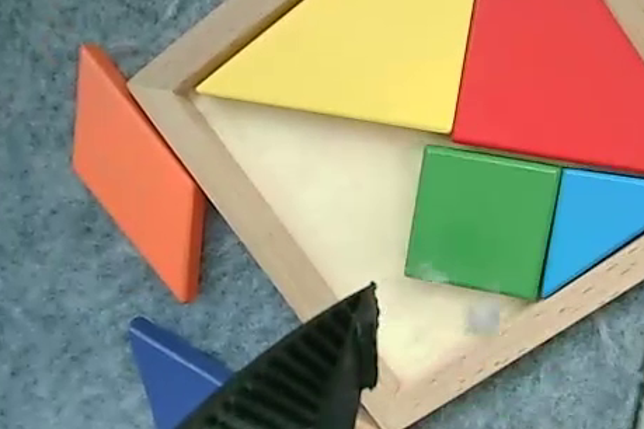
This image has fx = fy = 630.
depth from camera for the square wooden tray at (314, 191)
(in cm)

17.5 centimetres.

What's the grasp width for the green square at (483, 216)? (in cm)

3.5 centimetres.

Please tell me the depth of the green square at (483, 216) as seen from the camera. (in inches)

6.4 inches.

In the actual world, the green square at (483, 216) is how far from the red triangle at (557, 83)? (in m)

0.038 metres.

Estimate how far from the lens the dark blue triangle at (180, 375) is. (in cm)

18.0 centimetres.

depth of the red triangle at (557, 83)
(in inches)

6.1 inches.

